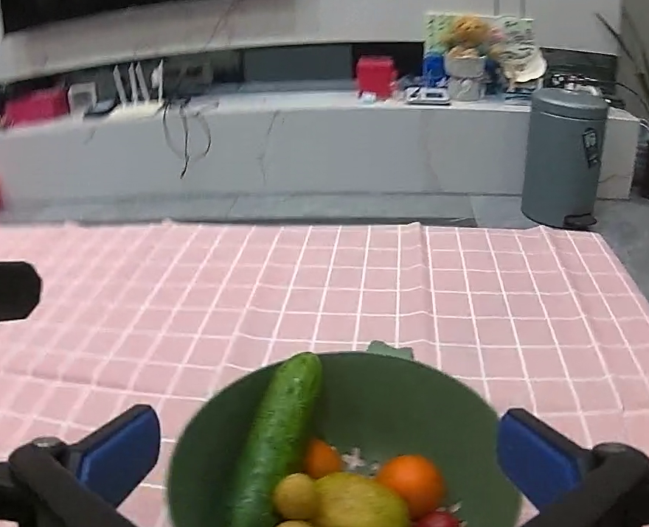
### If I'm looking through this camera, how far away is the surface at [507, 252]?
around 63.0 centimetres

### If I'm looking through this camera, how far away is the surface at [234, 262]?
around 63.9 centimetres

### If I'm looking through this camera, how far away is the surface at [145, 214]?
around 183.3 centimetres

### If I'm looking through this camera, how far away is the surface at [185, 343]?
around 50.6 centimetres

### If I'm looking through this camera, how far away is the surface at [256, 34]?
around 186.3 centimetres

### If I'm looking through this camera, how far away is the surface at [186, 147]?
around 182.1 centimetres

